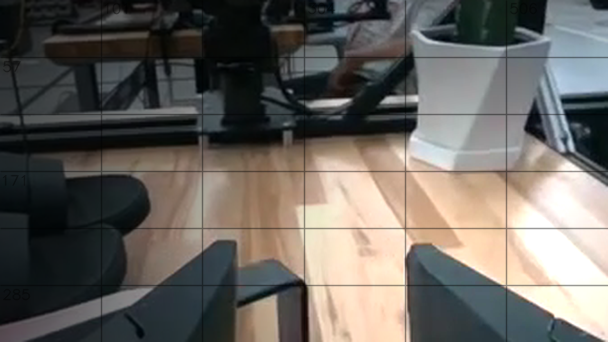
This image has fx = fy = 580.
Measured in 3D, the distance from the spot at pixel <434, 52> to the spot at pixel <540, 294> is 28.7 centimetres.
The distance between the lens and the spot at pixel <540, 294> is 42.4 centimetres.
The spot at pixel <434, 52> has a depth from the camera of 61.4 centimetres.
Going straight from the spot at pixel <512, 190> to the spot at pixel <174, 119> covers 45.7 centimetres.
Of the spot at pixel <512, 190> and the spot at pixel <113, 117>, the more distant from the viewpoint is the spot at pixel <113, 117>.
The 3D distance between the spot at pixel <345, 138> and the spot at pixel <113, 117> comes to 34.2 centimetres.
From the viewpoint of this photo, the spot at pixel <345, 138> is 76.4 centimetres away.
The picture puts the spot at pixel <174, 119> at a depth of 81.2 centimetres.
